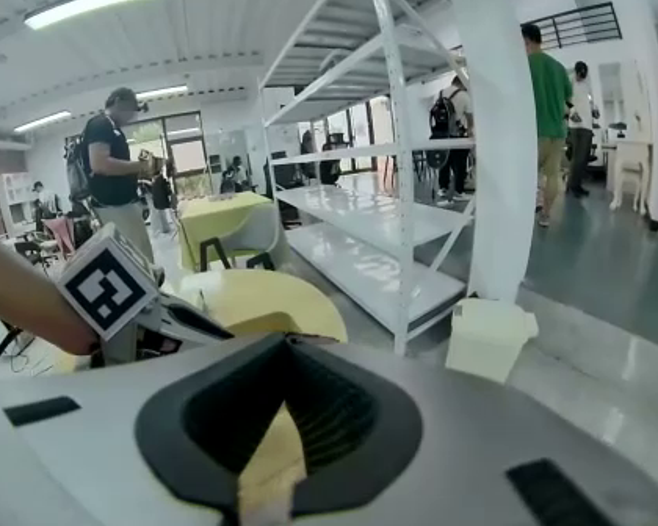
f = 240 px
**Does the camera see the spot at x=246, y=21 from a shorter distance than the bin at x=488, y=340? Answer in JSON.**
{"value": false}

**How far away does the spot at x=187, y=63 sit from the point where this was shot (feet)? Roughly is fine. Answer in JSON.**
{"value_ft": 8}

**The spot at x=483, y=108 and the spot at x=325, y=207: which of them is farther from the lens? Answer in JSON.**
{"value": "spot at x=325, y=207"}

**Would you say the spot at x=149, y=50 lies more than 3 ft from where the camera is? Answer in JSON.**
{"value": true}

